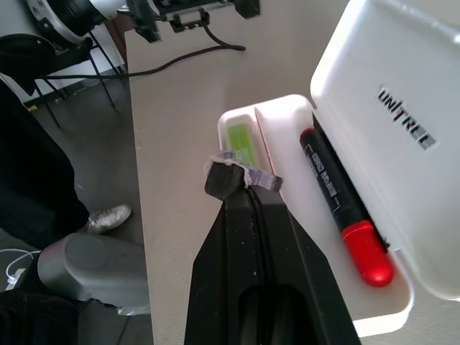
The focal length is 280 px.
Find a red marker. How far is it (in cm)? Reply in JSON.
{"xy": [369, 256], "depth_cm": 15.5}
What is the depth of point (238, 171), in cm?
10.3
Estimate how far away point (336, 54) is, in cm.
22.0
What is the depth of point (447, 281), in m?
0.147
